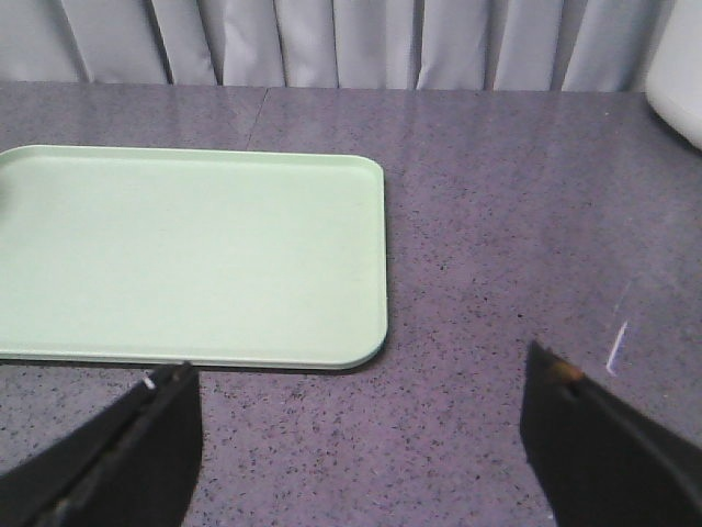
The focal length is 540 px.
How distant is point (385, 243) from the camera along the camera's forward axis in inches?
17.41

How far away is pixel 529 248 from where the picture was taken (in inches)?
17.24

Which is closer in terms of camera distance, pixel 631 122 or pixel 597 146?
pixel 597 146

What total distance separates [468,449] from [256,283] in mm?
188

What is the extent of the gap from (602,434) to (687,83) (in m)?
0.576

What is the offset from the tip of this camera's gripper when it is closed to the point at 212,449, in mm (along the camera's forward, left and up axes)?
(181, 77, -77)

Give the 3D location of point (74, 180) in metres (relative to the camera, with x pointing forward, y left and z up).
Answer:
(0.508, 0.255, 0.065)

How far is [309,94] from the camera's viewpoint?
0.676 m

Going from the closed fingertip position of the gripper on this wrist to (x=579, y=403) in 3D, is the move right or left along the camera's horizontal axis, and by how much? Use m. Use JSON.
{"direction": "right", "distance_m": 0.035}

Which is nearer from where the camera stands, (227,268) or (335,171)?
(227,268)

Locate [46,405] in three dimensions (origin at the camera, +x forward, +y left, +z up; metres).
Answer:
(0.319, 0.176, -0.091)

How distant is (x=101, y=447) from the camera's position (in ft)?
0.265

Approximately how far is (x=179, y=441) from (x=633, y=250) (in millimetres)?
424

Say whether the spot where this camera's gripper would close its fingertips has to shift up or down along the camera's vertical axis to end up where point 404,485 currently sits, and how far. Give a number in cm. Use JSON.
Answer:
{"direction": "down", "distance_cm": 9.0}

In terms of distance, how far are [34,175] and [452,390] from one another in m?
0.433

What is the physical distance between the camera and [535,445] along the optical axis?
108 mm

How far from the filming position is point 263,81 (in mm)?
702

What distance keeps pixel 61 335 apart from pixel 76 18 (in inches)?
18.94

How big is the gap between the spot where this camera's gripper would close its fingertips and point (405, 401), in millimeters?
216

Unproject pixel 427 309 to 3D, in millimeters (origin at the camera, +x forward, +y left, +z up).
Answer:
(383, -57, -41)

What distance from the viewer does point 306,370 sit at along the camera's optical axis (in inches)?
13.35

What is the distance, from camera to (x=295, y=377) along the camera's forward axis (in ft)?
1.100

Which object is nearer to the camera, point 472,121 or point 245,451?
point 245,451

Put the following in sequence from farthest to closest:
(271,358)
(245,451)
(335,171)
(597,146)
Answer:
(597,146) → (335,171) → (271,358) → (245,451)

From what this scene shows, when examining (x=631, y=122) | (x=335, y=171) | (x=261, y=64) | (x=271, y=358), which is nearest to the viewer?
(x=271, y=358)

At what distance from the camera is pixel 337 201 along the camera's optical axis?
48.7 cm

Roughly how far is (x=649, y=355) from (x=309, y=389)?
22.0 centimetres
